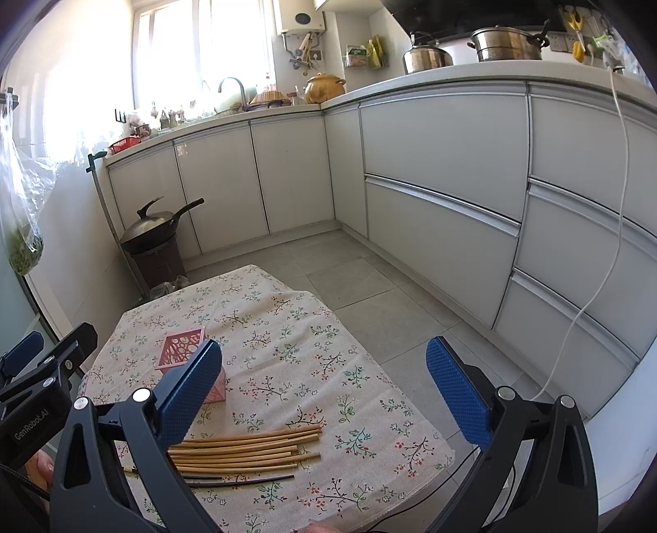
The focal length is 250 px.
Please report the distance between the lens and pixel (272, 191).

131.1 centimeters

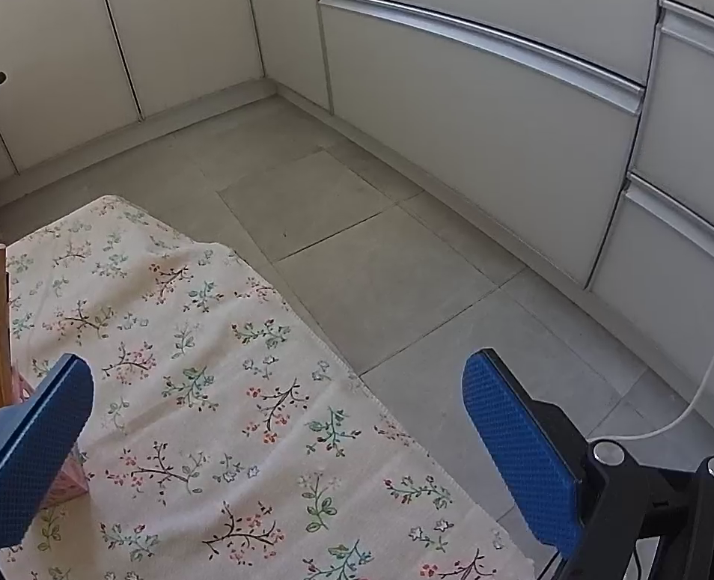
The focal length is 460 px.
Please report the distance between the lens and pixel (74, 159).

111.3 centimeters

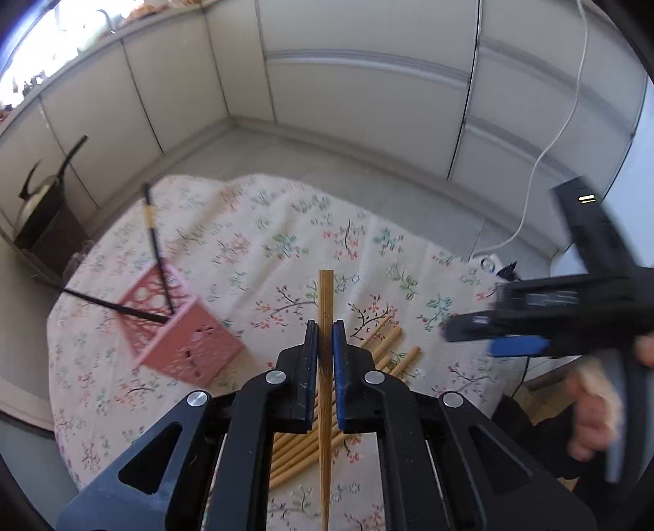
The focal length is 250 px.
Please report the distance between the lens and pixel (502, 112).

39.9 centimeters

